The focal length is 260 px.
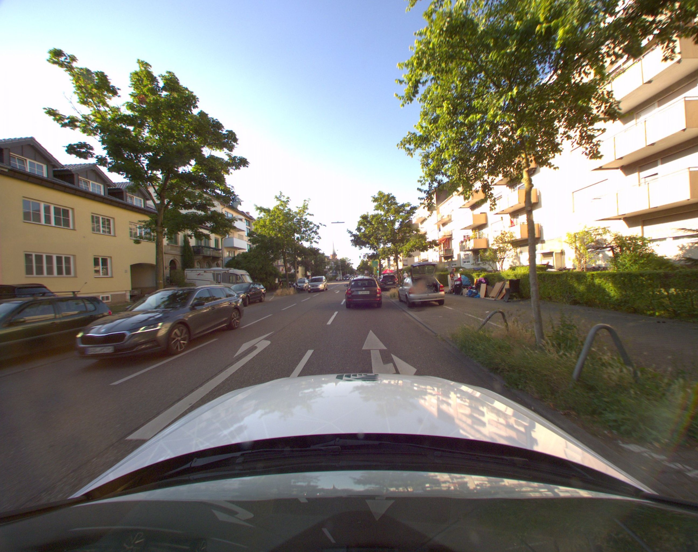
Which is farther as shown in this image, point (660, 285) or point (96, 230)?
point (96, 230)

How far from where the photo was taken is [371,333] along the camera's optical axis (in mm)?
6847

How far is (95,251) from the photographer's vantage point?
724 inches

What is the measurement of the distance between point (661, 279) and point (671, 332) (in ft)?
5.66

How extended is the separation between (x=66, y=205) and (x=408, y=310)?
22244 mm

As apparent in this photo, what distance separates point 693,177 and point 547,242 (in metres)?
10.1

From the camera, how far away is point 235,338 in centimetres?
690

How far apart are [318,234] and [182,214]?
1330 centimetres

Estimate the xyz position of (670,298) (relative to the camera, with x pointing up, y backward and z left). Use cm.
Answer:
(-55, -594, -721)

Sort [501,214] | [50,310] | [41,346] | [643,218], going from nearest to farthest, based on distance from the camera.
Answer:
[41,346] → [50,310] → [643,218] → [501,214]

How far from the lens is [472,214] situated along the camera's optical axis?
28.9 meters

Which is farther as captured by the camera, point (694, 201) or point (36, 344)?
point (694, 201)

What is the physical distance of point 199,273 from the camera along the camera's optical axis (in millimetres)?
26263

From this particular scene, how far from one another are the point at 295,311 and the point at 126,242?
18.3 metres

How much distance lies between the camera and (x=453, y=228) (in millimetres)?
39425

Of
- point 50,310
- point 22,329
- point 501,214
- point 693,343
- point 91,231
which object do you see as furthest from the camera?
point 501,214

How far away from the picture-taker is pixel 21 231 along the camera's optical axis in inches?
568

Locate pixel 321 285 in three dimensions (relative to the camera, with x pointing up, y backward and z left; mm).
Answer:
(-1128, -28527, 3517)

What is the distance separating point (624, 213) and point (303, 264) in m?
45.1

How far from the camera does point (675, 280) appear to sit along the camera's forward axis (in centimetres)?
583

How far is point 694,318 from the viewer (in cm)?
564

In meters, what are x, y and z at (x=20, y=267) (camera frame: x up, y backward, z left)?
(0.36, -14.27, 18.20)

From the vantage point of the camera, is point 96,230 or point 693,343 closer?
point 693,343
